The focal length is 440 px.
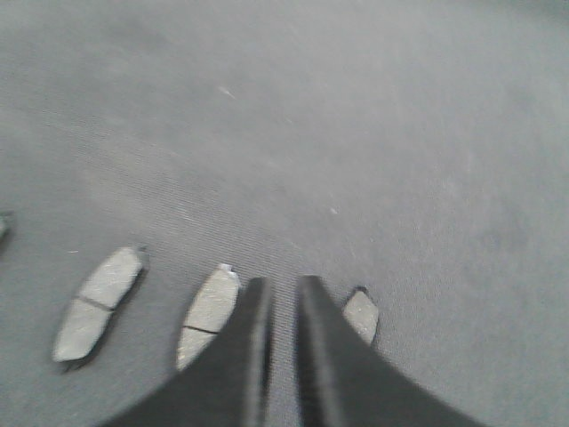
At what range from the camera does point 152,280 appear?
382 mm

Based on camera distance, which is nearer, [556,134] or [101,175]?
[101,175]

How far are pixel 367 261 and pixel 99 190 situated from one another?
10.25 inches

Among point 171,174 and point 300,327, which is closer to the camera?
point 300,327

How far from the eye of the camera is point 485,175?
0.456 meters

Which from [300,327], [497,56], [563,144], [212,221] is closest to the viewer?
[300,327]

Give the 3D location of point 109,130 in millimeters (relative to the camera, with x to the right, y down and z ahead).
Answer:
(-176, -70, 449)

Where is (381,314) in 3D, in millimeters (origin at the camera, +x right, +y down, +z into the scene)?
(86, 100, 382)

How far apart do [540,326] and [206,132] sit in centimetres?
36.1

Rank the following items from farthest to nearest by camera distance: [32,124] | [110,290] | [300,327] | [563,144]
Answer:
[563,144] → [32,124] → [110,290] → [300,327]

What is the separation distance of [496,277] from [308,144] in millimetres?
219

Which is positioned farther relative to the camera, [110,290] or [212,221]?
[212,221]

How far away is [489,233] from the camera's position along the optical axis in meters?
0.425

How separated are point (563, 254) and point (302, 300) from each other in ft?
1.347

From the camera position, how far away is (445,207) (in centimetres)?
43.5

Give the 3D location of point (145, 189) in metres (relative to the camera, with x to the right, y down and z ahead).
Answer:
(-0.132, -0.010, 0.422)

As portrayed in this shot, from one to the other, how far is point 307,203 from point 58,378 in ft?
0.832

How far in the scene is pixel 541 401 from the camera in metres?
0.359

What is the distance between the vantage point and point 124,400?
1.116 ft

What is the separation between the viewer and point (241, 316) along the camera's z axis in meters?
0.097

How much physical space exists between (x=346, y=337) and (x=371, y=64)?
18.80 inches

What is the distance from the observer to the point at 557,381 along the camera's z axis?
36.7 centimetres

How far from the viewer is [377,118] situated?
1.578ft
